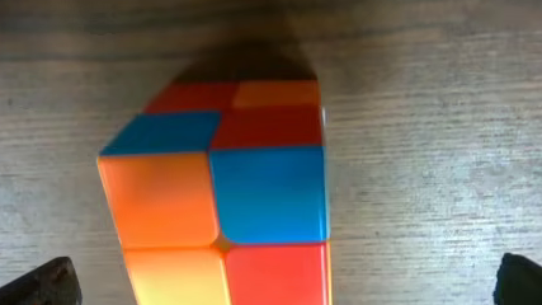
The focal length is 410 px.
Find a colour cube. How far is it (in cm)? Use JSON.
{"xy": [211, 164], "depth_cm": 8.8}
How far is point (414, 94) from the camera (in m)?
0.131
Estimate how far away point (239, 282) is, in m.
0.100
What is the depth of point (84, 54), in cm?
13.2
